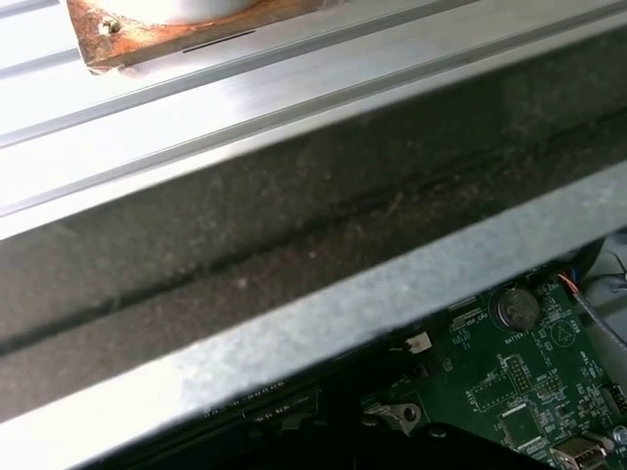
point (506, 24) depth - 24.5 centimeters.
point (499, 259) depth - 3.4 centimeters.
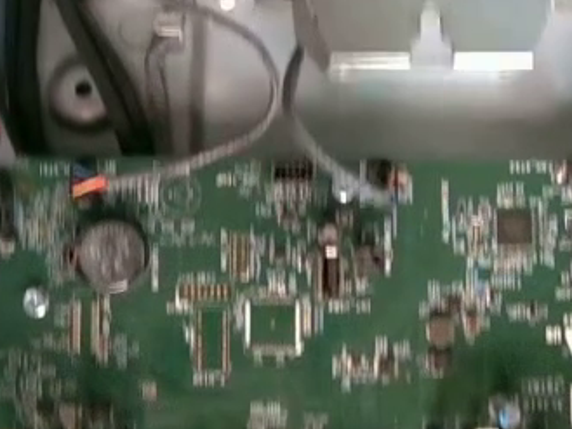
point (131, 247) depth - 20.4 centimeters.
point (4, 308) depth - 20.7 centimeters.
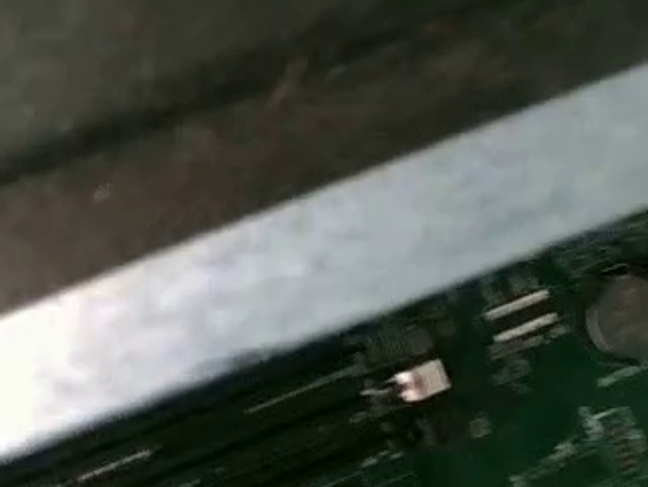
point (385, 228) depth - 3.3 centimeters.
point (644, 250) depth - 19.9 centimeters.
